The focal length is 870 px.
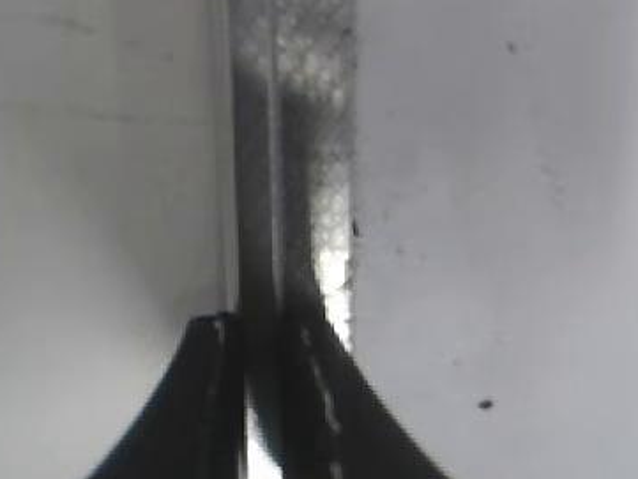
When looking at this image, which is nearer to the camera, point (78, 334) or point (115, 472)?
point (115, 472)

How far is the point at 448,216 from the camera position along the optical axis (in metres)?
0.13

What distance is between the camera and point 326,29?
4.43 inches

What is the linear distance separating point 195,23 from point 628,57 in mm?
61

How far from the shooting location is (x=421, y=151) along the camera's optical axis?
123 millimetres

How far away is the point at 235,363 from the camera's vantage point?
0.348ft

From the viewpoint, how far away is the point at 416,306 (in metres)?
0.13

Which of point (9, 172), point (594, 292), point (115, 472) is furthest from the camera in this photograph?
point (594, 292)

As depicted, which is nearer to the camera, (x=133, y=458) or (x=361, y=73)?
(x=133, y=458)

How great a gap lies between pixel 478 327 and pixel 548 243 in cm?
1.6

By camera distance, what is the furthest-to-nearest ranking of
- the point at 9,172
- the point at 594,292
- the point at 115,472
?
the point at 594,292 → the point at 9,172 → the point at 115,472

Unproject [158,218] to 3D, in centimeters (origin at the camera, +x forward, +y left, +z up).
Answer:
(11.8, 2.2, 0.3)

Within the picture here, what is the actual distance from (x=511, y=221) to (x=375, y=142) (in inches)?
0.97

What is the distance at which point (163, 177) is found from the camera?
0.12 m

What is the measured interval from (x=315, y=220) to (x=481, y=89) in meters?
0.03

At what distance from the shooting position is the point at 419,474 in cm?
8.4

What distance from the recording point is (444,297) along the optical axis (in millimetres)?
132

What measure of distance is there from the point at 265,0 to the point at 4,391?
66 mm

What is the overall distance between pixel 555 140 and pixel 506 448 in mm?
50

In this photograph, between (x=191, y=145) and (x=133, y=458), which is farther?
(x=191, y=145)

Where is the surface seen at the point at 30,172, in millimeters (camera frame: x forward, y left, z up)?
(111, 38, 9)

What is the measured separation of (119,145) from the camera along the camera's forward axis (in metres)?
0.11

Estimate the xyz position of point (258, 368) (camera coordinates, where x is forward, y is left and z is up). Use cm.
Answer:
(10.3, 0.7, -1.5)
